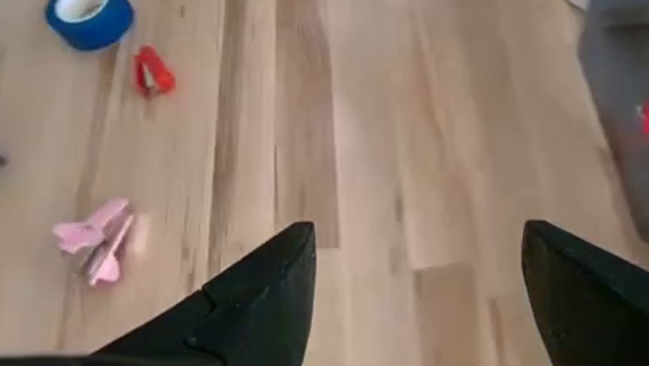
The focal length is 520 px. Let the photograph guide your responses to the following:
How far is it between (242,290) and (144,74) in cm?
36.8

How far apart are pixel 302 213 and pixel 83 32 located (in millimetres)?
241

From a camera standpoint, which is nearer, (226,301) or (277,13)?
(226,301)

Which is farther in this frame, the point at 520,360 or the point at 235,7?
the point at 235,7

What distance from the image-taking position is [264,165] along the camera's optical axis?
1.222 ft

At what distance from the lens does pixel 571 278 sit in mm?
81

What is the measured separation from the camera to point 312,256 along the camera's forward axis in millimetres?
100

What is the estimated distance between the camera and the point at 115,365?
41 mm

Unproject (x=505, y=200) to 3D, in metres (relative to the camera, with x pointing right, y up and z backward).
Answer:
(0.120, -0.012, -0.330)

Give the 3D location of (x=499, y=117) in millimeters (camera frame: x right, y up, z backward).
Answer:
(125, 47, -354)

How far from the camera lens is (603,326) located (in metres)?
0.07

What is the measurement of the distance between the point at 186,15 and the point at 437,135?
0.793 feet

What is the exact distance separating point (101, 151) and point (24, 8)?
0.18 m

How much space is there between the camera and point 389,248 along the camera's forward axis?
332 mm

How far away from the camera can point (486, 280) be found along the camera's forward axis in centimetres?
31.2

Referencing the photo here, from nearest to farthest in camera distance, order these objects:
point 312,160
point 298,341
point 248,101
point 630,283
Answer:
1. point 630,283
2. point 298,341
3. point 312,160
4. point 248,101

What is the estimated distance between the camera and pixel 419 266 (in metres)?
0.32

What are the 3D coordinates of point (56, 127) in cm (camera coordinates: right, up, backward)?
(-20.6, 4.4, -41.7)

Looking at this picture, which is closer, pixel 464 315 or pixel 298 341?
pixel 298 341

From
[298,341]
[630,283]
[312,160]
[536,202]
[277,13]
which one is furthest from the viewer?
[277,13]

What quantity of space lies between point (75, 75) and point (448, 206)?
319 mm

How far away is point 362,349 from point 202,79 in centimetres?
23.9

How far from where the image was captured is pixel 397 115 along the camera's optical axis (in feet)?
1.21
